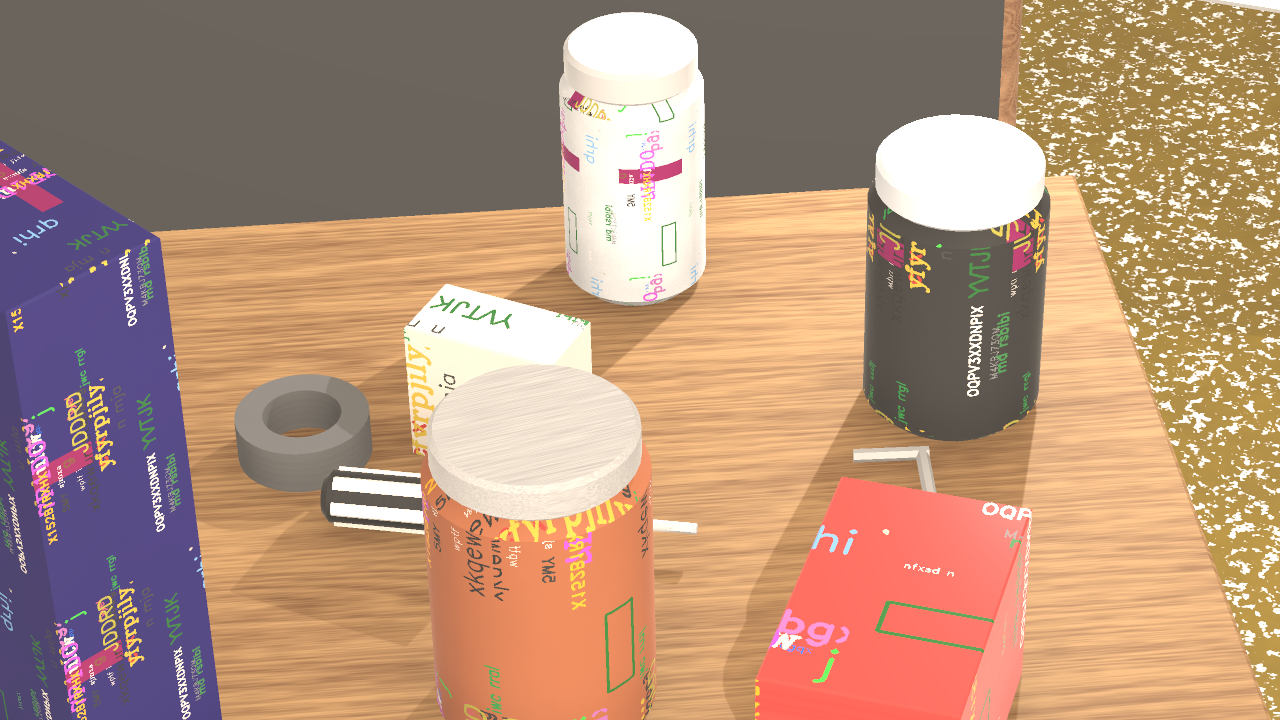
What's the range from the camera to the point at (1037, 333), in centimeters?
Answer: 128 centimetres
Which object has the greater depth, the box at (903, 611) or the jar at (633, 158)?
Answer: the jar
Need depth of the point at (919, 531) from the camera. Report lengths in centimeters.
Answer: 113 centimetres
